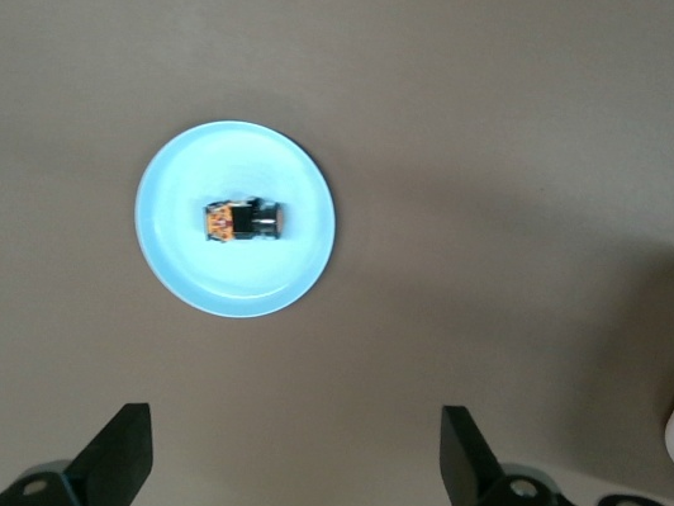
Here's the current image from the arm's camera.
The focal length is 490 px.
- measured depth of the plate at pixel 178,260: 48 centimeters
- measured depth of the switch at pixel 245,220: 44 centimeters
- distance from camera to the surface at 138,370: 52 centimeters
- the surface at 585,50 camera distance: 42 centimeters
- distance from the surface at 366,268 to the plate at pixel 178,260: 18 centimeters
